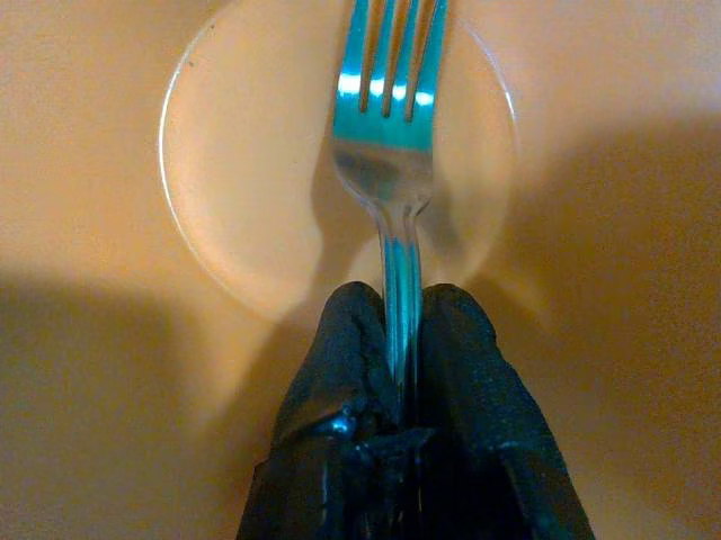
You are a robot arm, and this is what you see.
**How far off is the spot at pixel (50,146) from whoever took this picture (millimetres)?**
99 millimetres

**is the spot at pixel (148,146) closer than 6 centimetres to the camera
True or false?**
false

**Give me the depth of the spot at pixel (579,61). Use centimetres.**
10.5 centimetres

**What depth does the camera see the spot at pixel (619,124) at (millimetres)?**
104 millimetres

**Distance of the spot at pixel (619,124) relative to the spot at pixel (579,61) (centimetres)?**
1.7 centimetres

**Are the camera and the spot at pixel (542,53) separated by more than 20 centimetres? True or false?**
false

